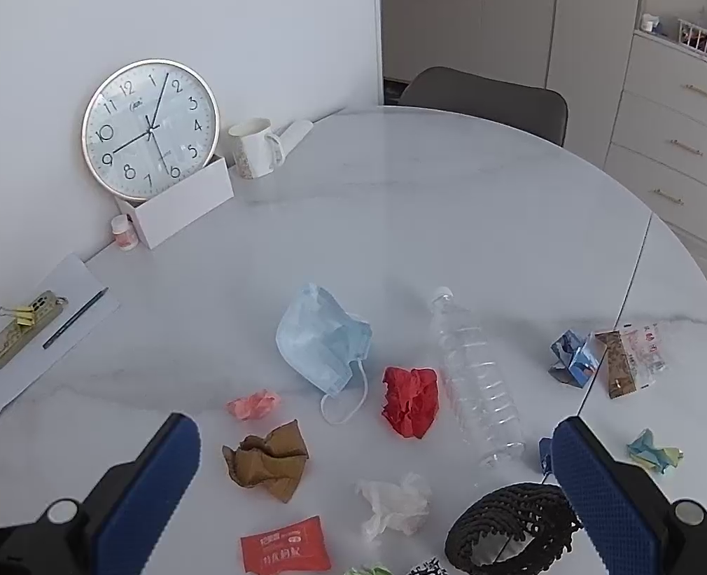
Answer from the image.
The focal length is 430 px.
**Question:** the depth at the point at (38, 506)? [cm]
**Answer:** In this image, the depth of the point at (38, 506) is roughly 36.7 cm.

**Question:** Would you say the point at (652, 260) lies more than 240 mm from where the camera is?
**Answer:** Yep.

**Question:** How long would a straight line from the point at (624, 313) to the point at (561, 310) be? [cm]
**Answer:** From the point at (624, 313) to the point at (561, 310) it is 10.3 cm.

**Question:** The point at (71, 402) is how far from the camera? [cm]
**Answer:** Looking through the camera, the point at (71, 402) is about 47.5 cm away.

